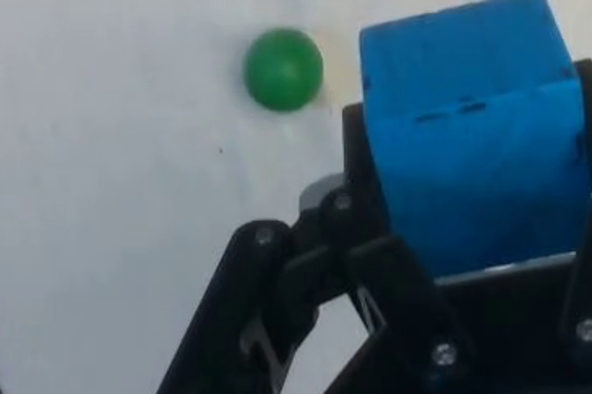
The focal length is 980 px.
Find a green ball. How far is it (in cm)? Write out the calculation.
Pixel: (284, 60)
Edges: (283, 29), (283, 111)
Size in pixels = 111 − 29 = 82 px
True size ≈ 4.2 cm
Distance = focal length × true size ÷ size in pixels = 980 × 4.2 ÷ 82 = 50.2 cm
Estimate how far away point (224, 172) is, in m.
0.58
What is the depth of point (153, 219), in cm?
60.1
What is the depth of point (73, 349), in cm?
65.2
